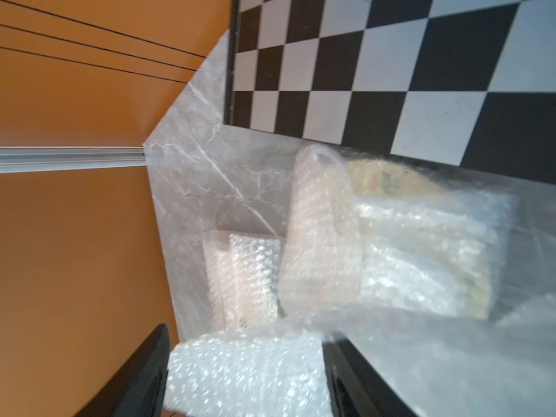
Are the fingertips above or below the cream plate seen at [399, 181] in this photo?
Below.
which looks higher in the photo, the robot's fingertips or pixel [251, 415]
The robot's fingertips.
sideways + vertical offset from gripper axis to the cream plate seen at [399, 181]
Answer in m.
Right by 0.104 m, up by 0.030 m.
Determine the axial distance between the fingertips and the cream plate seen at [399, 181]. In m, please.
Roughly 0.089 m.
